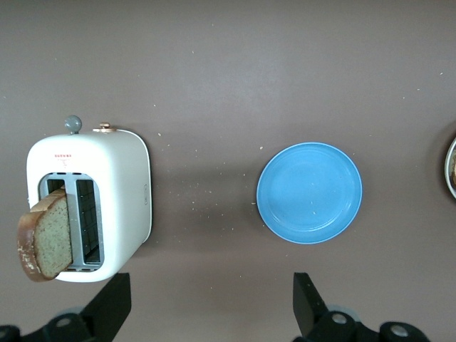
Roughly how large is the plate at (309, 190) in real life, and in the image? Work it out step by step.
True span ~ 19.9 cm
Edges: (256, 193), (361, 193)
Apparent span = 361 - 256 = 105 px
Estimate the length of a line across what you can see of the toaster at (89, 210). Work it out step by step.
True span ~ 22.1 cm
Edges: (87, 132), (92, 281)
Apparent span = sqrt((92 - 87)**2 + (281 - 132)**2) = 149 px
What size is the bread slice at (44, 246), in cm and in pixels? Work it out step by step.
True span ~ 10.3 cm
Edges: (40, 200), (47, 280)
Apparent span = sqrt((47 - 40)**2 + (280 - 200)**2) = 80 px
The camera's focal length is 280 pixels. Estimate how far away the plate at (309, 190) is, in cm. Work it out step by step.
Distance from the camera = focal length * true span / apparent span = 280 * 19.9 / 105 = 53.1 cm
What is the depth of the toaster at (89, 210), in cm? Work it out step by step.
Distance from the camera = focal length * true span / apparent span = 280 * 22.1 / 149 = 41.5 cm
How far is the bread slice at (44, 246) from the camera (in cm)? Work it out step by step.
Distance from the camera = focal length * true span / apparent span = 280 * 10.3 / 80 = 36.0 cm
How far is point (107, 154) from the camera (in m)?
0.387
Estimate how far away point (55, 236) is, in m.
0.369
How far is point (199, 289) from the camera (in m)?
0.590
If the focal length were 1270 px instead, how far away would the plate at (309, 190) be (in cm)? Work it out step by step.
Distance from the camera = focal length * true span / apparent span = 1270 * 19.9 / 105 = 240.7 cm
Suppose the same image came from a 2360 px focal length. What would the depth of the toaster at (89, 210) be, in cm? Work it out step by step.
Distance from the camera = focal length * true span / apparent span = 2360 * 22.1 / 149 = 350.0 cm
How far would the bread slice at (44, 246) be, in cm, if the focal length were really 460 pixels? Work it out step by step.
Distance from the camera = focal length * true span / apparent span = 460 * 10.3 / 80 = 59.2 cm
